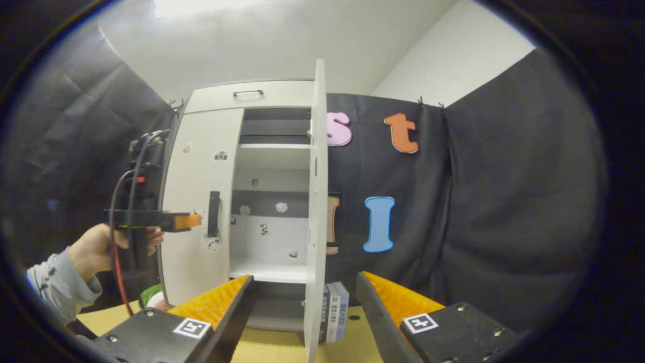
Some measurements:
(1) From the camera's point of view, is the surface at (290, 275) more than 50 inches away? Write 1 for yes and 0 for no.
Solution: 0
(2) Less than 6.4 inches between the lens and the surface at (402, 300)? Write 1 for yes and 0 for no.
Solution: 1
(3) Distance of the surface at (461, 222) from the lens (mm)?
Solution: about 870 millimetres
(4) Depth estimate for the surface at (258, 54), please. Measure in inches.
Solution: about 65.3 inches
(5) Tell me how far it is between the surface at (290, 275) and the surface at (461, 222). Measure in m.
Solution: about 0.927 metres
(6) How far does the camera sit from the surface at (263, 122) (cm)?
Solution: about 73.6 centimetres
